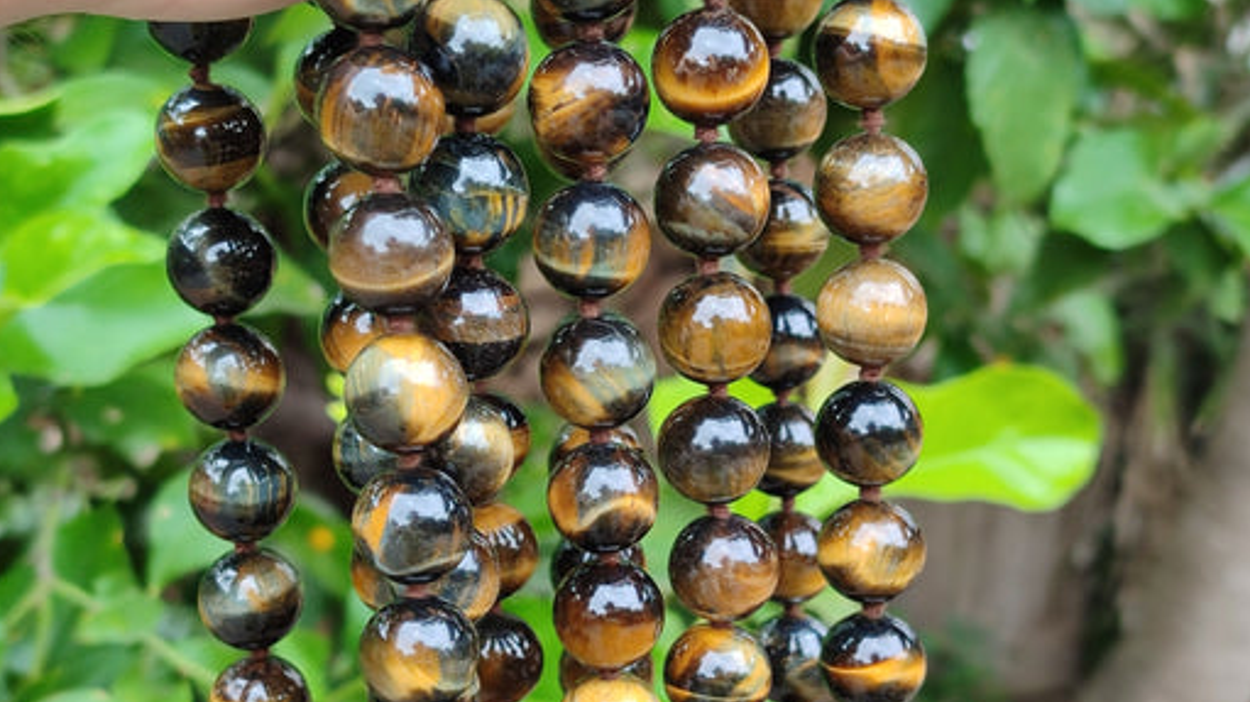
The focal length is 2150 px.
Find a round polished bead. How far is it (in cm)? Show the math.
Location: (588, 106)
Edges: (566, 174), (607, 45)
Size in pixels = √((607 - 566)² + (174 - 45)²) = 135 px
Actual size ≈ 1.1 cm
Depth = focal length × actual size / size in pixels = 2150 × 1.1 / 135 = 17.5 cm
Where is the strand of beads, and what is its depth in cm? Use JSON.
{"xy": [238, 461], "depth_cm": 19.5}
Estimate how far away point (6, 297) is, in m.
0.246
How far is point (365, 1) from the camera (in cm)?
16.9
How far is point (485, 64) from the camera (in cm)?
17.4
